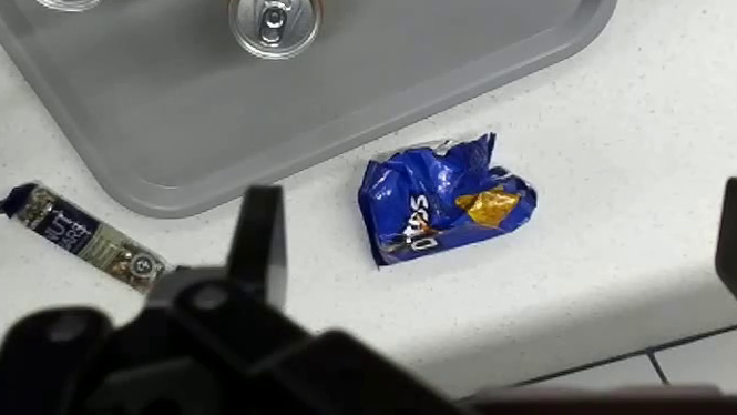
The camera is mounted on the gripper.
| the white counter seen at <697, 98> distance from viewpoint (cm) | 63.4 |
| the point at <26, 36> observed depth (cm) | 55.8 |
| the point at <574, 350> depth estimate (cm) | 76.6 |
